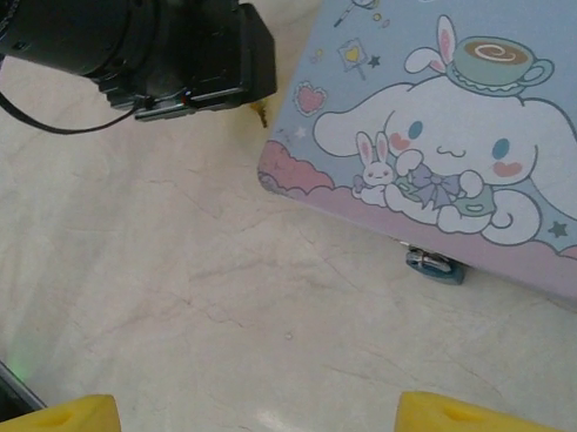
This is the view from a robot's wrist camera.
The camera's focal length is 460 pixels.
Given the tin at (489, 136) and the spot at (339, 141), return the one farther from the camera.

the spot at (339, 141)

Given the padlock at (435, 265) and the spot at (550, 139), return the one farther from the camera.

the padlock at (435, 265)

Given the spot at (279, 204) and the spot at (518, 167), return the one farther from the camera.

the spot at (279, 204)

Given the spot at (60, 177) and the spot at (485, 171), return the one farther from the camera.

the spot at (60, 177)

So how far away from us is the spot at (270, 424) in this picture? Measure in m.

0.287 m

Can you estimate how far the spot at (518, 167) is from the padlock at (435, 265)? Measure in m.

0.071 m

